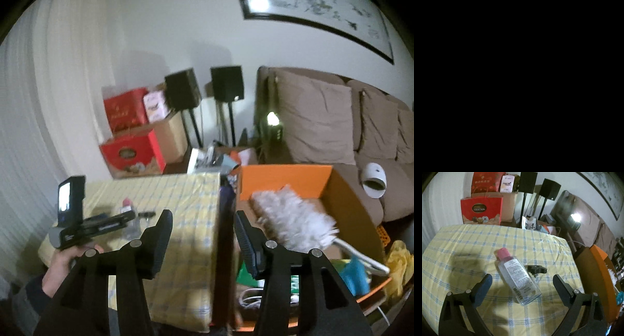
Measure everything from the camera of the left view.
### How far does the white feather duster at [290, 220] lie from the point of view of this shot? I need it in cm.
23.2 centimetres.

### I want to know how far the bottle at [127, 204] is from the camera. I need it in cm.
Estimated at 37.8 centimetres.

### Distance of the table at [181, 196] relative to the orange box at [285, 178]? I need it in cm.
Best guess: 25.9 centimetres.

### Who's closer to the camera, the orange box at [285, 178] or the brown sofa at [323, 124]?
The orange box is closer to the camera.

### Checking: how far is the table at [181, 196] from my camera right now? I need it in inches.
Estimated at 16.2 inches.

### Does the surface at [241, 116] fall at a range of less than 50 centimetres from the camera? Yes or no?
No.

